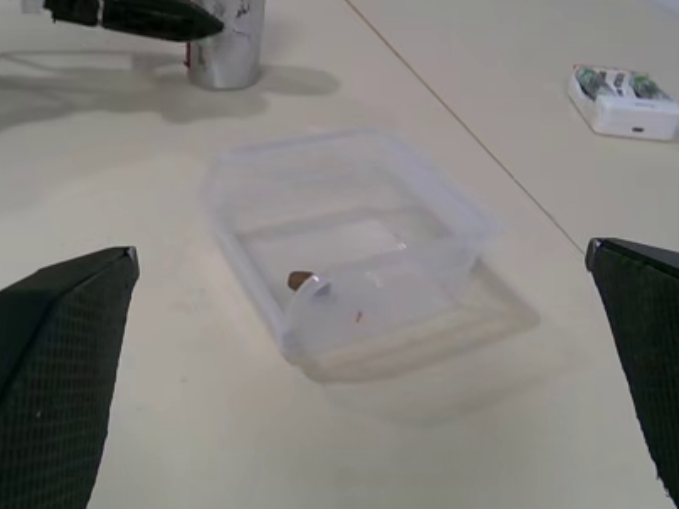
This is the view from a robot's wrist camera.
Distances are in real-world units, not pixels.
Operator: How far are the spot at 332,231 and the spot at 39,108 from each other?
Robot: The spot at 332,231 and the spot at 39,108 are 0.206 metres apart.
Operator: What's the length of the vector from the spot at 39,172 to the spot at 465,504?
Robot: The distance separating the spot at 39,172 and the spot at 465,504 is roughly 0.266 metres.
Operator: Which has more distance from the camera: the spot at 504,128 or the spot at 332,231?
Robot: Looking at the spot at 332,231 and the spot at 504,128, the one further back is the spot at 504,128.
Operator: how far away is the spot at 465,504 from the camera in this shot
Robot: Measured from the camera, the spot at 465,504 is 0.230 metres away.
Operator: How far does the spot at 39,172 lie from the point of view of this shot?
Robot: From the viewpoint of this photo, the spot at 39,172 is 0.346 metres away.
